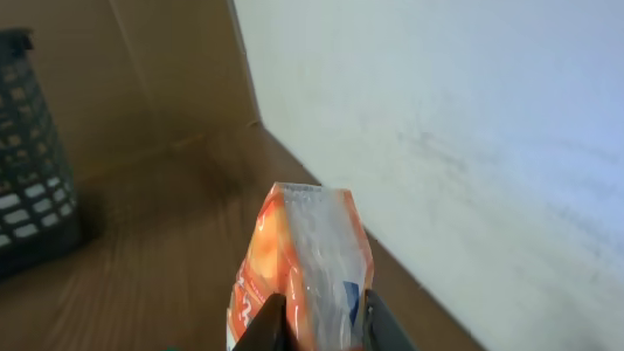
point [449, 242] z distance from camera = 297 mm
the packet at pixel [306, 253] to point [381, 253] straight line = 342 mm
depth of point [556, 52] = 169 mm
